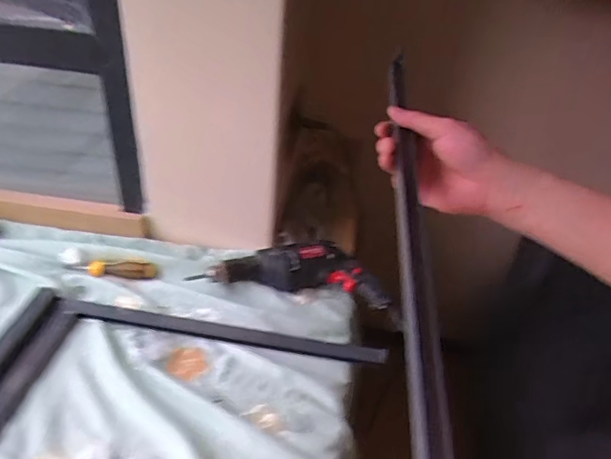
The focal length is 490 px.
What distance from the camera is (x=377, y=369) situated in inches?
30.09

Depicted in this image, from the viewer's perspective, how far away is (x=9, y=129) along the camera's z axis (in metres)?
0.868

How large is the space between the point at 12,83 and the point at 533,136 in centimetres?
111.5

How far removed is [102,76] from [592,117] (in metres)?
1.095

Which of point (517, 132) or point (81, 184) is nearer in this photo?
point (81, 184)

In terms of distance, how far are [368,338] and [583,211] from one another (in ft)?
1.412

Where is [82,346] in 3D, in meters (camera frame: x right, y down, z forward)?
(-0.330, 0.173, 0.720)

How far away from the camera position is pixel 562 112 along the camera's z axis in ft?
3.810

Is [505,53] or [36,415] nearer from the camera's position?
[36,415]

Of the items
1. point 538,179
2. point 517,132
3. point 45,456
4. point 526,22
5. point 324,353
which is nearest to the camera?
point 538,179

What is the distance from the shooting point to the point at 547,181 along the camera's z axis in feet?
1.445

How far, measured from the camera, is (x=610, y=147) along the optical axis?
4.025 feet

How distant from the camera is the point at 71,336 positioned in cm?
73.5

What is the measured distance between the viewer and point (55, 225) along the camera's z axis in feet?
3.034

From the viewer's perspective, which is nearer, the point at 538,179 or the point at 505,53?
the point at 538,179

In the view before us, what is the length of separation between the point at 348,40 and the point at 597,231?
536 millimetres

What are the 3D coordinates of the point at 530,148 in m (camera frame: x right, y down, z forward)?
(0.564, -0.204, 1.219)

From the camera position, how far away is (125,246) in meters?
0.907

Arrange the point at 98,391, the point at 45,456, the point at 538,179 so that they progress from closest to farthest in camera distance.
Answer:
the point at 538,179 → the point at 45,456 → the point at 98,391

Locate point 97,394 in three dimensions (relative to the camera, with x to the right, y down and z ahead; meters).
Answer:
(-0.284, 0.226, 0.664)

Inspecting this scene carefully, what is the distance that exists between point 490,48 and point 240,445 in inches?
38.31

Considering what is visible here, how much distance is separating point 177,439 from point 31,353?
0.880ft

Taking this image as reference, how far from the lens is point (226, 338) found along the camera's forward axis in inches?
30.31
